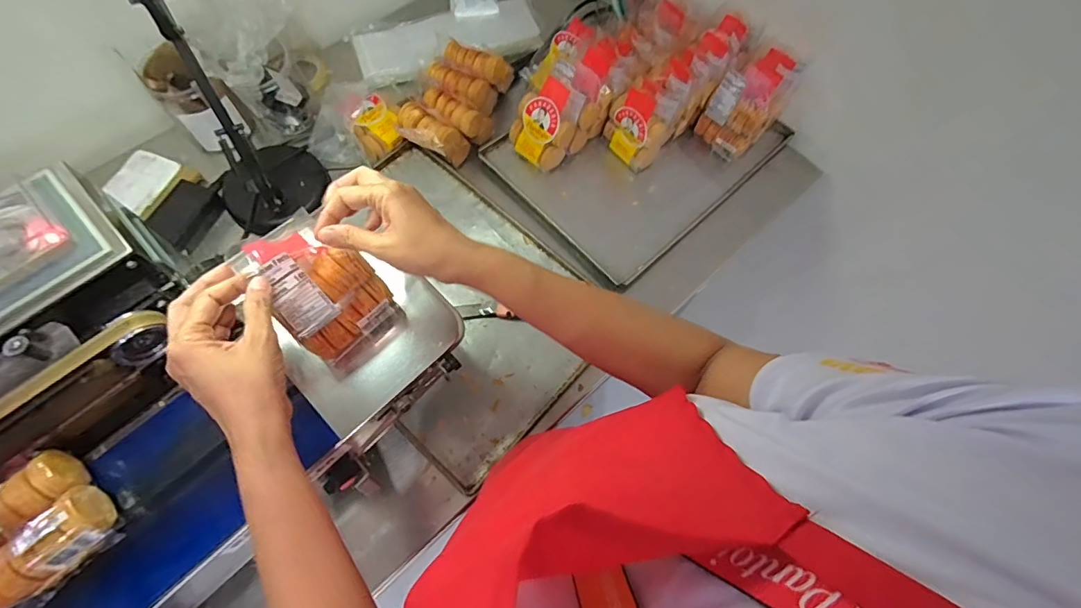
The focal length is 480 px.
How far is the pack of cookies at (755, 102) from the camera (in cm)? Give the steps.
Endpoints: (786, 51), (715, 152)
Real span ~ 18.8 cm
Span in the image = sqrt((786 - 715)**2 + (152 - 51)**2) = 123 px
Distance from the camera = focal length * real span / span in the image = 480 * 18.8 / 123 = 73.4 cm
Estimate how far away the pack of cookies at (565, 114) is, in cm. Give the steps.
Endpoints: (606, 63), (519, 156)
Real span ~ 19.1 cm
Span in the image = sqrt((606 - 519)**2 + (156 - 63)**2) = 127 px
Distance from the camera = focal length * real span / span in the image = 480 * 19.1 / 127 = 72.2 cm
